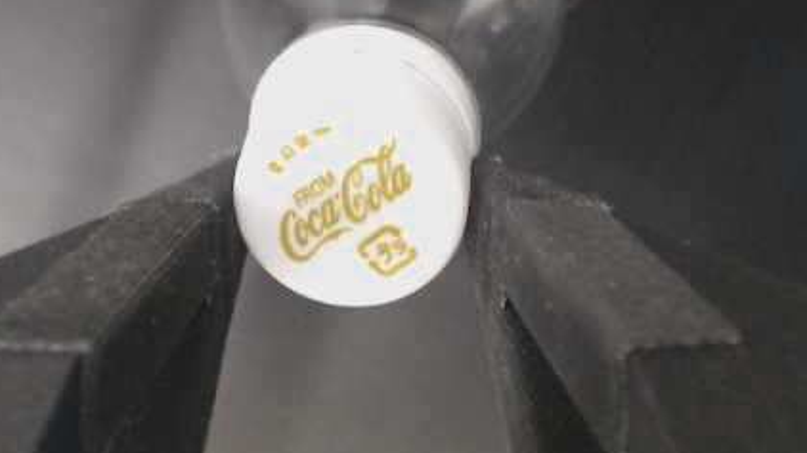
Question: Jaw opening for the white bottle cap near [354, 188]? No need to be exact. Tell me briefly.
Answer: I'd say 1 inch.

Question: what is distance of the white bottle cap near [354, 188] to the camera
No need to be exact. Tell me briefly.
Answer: About 5 inches.

